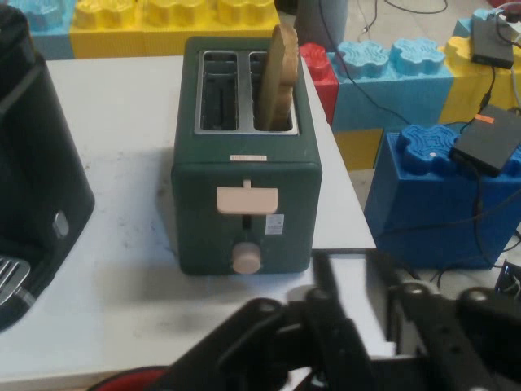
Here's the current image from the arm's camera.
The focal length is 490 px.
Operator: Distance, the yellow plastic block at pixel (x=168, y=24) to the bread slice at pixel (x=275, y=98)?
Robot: 708 millimetres.
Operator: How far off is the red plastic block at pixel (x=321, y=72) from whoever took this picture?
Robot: 1241 millimetres.
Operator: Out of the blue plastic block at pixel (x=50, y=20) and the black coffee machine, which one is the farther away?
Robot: The blue plastic block.
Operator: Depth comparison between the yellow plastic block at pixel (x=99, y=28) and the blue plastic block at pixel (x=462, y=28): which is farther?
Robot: The blue plastic block.
